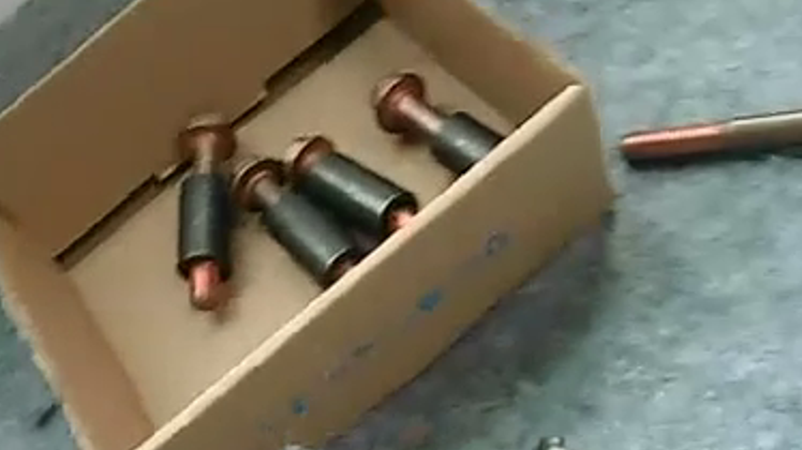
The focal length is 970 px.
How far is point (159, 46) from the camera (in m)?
0.329
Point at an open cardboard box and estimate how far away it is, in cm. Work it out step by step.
Position in the image: (384, 305)
Edges: (46, 378), (487, 9)
Size in pixels = √((487 - 46)² + (378 - 9)²) = 575 px
Physical size ≈ 15.8 cm
Distance from the camera = focal length · physical size / size in pixels = 970 · 15.8 / 575 = 26.7 cm
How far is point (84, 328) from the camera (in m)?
0.321
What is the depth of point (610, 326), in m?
0.263
